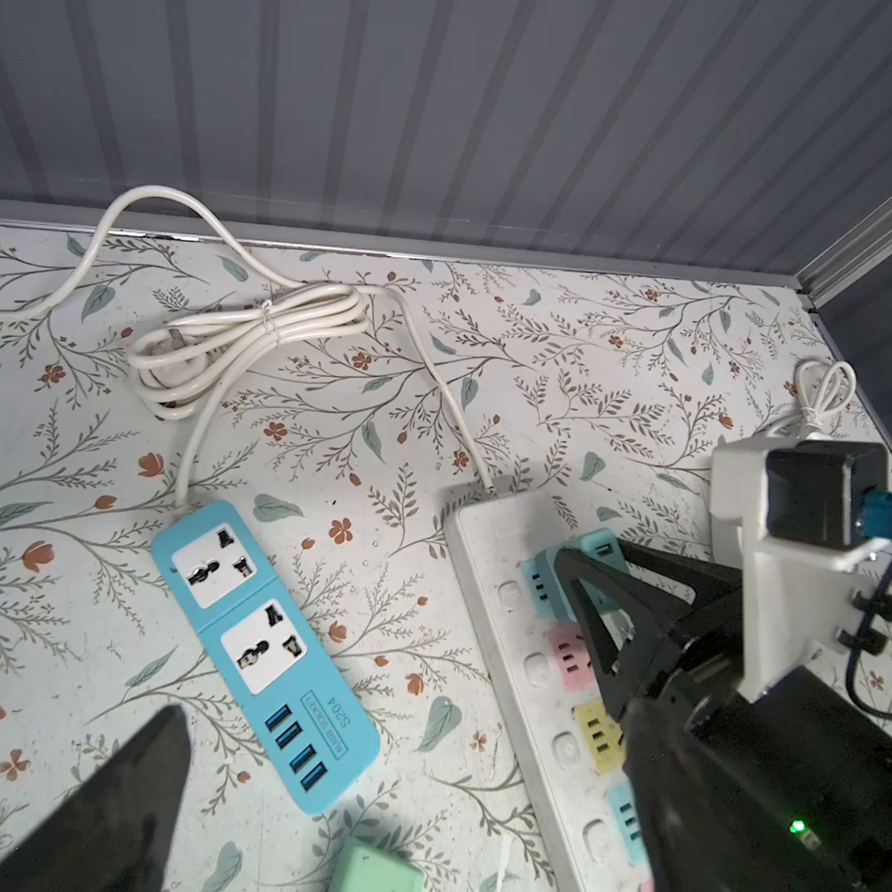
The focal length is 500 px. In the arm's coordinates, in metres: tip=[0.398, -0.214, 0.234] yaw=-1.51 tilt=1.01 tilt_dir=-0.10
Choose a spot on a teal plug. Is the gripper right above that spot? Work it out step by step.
Teal plug: pixel (364, 859)
Where the gripper would land: (305, 749)
Offset right in the image ≈ 0.033 m
Offset up in the image ≈ -0.043 m
Image right, in the arm's axes = (cos(yaw), sin(yaw)) = (cos(-1.51), sin(-1.51)) = (0.061, -0.998)
Image up, in the arm's axes = (-sin(yaw), cos(yaw)) = (0.998, 0.061)
Move = offset right · image right + offset up · image up = 0.033 · (0.061, -0.998) + (-0.043) · (0.998, 0.061) = (-0.041, -0.036) m
Goal = tip + move = (0.398, -0.214) + (-0.041, -0.036) = (0.357, -0.250) m
Distance to move = √((-0.041)² + (-0.036)²) = 0.055 m
Lined up (within 0.02 m)? 0.055 ≥ 0.02, so no
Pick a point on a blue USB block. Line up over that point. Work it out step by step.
Blue USB block: pixel (290, 689)
Where the gripper would land: (305, 749)
Offset right in the image ≈ -0.010 m
Offset up in the image ≈ 0.026 m
Image right, in the arm's axes = (cos(yaw), sin(yaw)) = (cos(-1.51), sin(-1.51)) = (0.061, -0.998)
Image up, in the arm's axes = (-sin(yaw), cos(yaw)) = (0.998, 0.061)
Move = offset right · image right + offset up · image up = -0.010 · (0.061, -0.998) + 0.026 · (0.998, 0.061) = (0.025, 0.012) m
Goal = tip + move = (0.398, -0.214) + (0.025, 0.012) = (0.423, -0.202) m
Distance to move = √(0.025² + 0.012²) = 0.028 m
Lined up already (within 0.02 m)? 0.028 ≥ 0.02, so no
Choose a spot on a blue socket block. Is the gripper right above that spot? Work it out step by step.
Blue socket block: pixel (597, 543)
Where the gripper would land: (305, 749)
Offset right in the image ≈ 0.143 m
Offset up in the image ≈ 0.091 m
Image right, in the arm's axes = (cos(yaw), sin(yaw)) = (cos(-1.51), sin(-1.51)) = (0.061, -0.998)
Image up, in the arm's axes = (-sin(yaw), cos(yaw)) = (0.998, 0.061)
Move = offset right · image right + offset up · image up = 0.143 · (0.061, -0.998) + 0.091 · (0.998, 0.061) = (0.100, -0.137) m
Goal = tip + move = (0.398, -0.214) + (0.100, -0.137) = (0.498, -0.351) m
Distance to move = √(0.100² + (-0.137)²) = 0.170 m
Lined up (within 0.02 m)? 0.170 ≥ 0.02, so no
